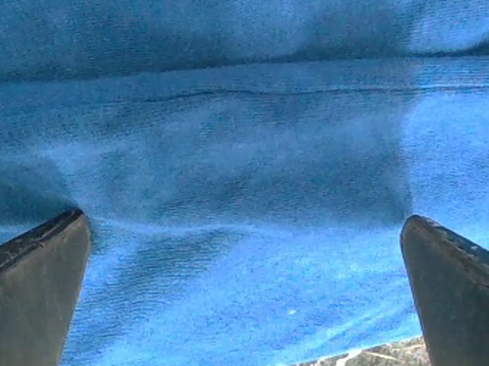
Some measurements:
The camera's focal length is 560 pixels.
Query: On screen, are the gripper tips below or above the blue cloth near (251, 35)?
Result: Below.
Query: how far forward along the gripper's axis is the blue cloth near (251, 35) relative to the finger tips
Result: About 1.9 cm.
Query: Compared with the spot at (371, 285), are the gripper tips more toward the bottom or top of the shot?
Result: Top.
